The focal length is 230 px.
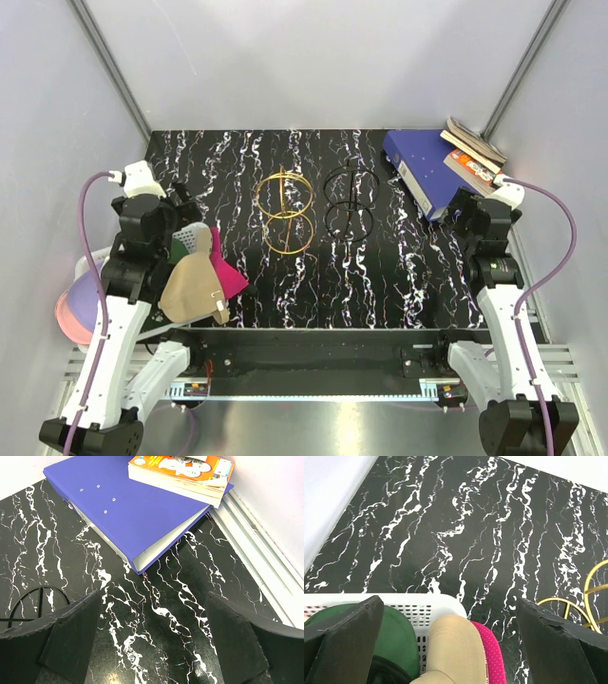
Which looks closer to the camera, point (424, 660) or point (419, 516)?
point (424, 660)

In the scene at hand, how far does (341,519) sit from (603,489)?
663mm

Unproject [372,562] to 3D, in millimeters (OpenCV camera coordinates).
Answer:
(-165, -14, 447)

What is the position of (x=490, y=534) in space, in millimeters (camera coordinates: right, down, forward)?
(78, -80, 513)

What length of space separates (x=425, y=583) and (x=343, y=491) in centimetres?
27.1

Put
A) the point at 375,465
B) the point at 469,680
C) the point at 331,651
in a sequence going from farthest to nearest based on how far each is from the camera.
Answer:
the point at 375,465 > the point at 469,680 > the point at 331,651

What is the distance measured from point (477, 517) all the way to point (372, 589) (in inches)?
10.95

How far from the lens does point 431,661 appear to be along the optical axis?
30.0 centimetres

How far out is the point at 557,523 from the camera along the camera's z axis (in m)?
0.553

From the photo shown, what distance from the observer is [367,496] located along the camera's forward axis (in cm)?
50.7

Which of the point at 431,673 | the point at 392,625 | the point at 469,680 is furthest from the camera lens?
the point at 392,625

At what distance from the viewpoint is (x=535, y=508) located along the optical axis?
0.561 m

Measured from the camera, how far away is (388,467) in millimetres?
548

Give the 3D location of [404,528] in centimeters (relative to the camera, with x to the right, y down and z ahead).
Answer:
(-11.1, -8.8, 48.7)

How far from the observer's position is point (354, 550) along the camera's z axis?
0.451 m

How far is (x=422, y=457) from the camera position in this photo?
575mm

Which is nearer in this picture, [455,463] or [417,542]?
[417,542]

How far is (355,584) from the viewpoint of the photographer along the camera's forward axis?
425mm

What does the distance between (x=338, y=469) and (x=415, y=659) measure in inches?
15.68

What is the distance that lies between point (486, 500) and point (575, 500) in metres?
0.241

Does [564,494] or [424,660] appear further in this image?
[564,494]

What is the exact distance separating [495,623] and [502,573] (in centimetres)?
10.7

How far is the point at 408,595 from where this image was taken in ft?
1.064
